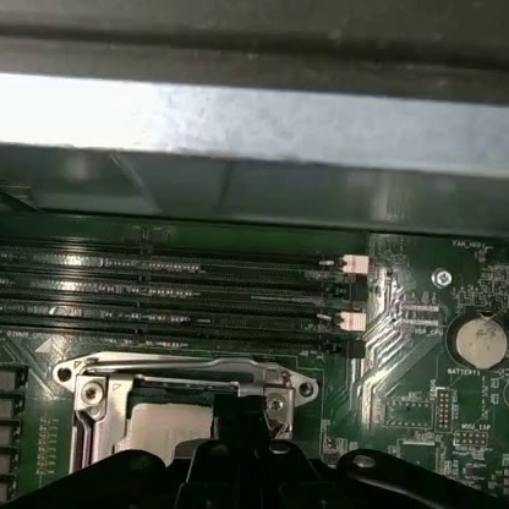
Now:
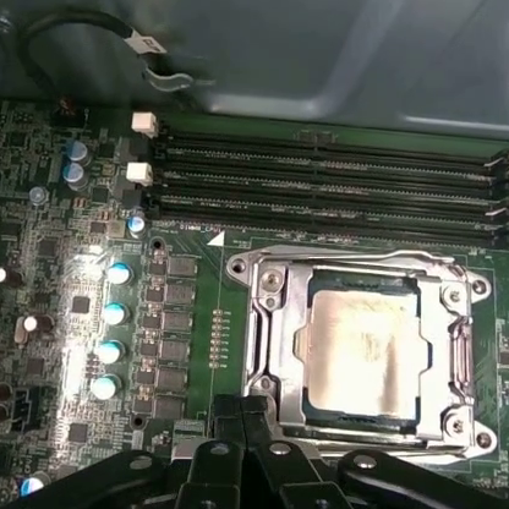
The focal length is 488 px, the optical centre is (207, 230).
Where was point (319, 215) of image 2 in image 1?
[147, 320]
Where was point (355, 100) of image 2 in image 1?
[174, 208]
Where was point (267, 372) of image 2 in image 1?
hidden
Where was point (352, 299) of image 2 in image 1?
[172, 410]
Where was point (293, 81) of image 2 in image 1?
[104, 192]
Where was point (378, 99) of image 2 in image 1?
[196, 209]
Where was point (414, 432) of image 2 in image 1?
out of view
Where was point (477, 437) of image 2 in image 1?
out of view
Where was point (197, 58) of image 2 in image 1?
out of view
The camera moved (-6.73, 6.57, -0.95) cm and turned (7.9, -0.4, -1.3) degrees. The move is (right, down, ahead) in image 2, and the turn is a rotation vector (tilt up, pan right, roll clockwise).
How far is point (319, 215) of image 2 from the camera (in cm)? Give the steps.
Match in image 1: (147, 320)
Lens distortion: small
With the camera's turn undone = (147, 320) rotated by (-7.9, 0.4, 1.3) degrees = (145, 390)
Shift in y = 390 − 215 = 175 px
Pixels from centre = 390 − 230 = 160 px
Depth = (focal length × move down − pixels from centre × move ahead) / shift = (488 × 6.57 − 160 × (-0.95)) / 175 = (3206.16 − (-152)) / 175 = 3358.16 / 175 = 19.2 cm
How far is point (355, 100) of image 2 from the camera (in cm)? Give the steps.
Match in image 1: (174, 208)
Lens distortion: small
With the camera's turn undone = (174, 208) rotated by (-7.9, 0.4, 1.3) degrees = (177, 275)
Shift in x = 177 − 355 = -178 px
Pixels from centre = 177 − 207 = -30 px
Depth = (focal length × move right − pixels from centre × move ahead) / shift = (488 × (-6.73) − (-30) × (-0.95)) / (-178) = (-3284.24 − 28.5) / (-178) = -3312.74 / (-178) = 18.6 cm
